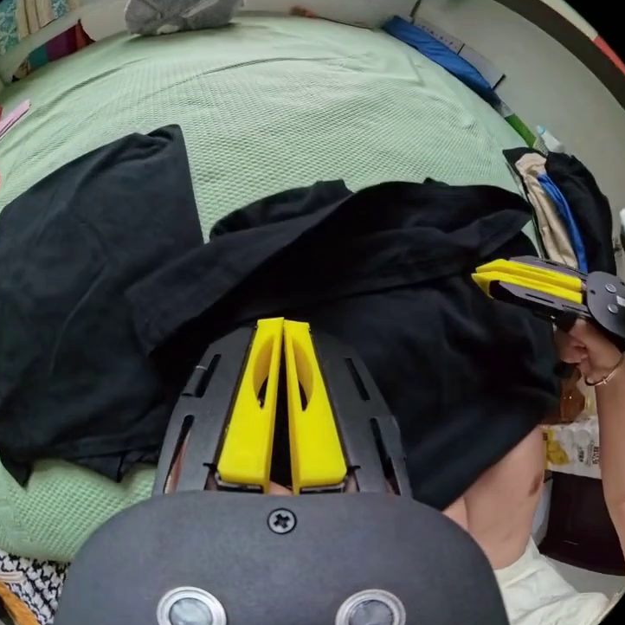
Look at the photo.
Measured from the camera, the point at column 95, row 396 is 16.3 cm away.
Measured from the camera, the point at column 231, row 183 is 26.6 cm away.
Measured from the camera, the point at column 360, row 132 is 35.9 cm away.
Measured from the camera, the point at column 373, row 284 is 25.8 cm away.
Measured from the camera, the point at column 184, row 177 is 24.0 cm away.
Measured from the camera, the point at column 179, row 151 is 24.7 cm away.
